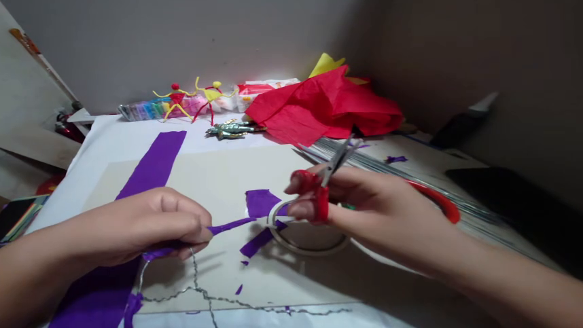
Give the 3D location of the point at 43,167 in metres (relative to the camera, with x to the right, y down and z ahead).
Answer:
(-1.620, 0.053, 0.960)

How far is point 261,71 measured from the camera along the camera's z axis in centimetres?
54.5

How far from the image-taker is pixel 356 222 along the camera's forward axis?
0.179 m

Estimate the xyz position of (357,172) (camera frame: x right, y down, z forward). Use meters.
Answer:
(0.045, 0.007, 0.187)

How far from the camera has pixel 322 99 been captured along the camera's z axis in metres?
0.450

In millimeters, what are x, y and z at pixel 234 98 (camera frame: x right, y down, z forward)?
(-135, -217, 503)

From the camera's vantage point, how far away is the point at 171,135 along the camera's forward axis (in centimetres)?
41.4

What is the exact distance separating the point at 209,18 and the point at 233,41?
0.106m

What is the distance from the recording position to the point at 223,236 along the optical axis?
256 millimetres

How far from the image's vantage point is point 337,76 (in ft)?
1.467

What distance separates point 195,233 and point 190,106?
0.475 metres

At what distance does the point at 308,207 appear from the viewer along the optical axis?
0.585 feet

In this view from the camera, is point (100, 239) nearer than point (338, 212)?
Yes

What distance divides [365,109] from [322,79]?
114mm

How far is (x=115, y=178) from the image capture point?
0.289 metres

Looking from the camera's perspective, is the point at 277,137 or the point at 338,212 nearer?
the point at 338,212

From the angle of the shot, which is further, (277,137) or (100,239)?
(277,137)

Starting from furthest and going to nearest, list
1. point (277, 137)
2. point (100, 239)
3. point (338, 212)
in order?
point (277, 137) > point (338, 212) > point (100, 239)

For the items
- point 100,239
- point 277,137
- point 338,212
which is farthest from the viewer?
point 277,137

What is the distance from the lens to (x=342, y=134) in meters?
0.455

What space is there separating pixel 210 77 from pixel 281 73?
0.189m

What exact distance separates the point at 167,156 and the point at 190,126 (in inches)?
5.80

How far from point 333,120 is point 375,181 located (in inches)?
12.03
